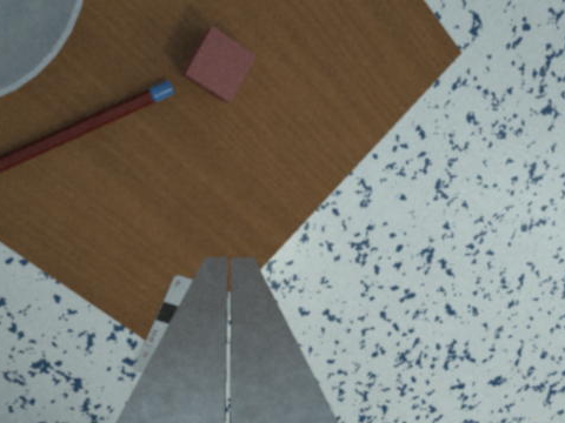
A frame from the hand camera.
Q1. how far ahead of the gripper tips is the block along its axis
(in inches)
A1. 8.2

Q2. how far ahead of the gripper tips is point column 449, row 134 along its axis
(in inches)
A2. 10.5

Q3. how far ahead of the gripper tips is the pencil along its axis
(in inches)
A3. 7.9

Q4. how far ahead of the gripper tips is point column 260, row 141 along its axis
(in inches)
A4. 9.2

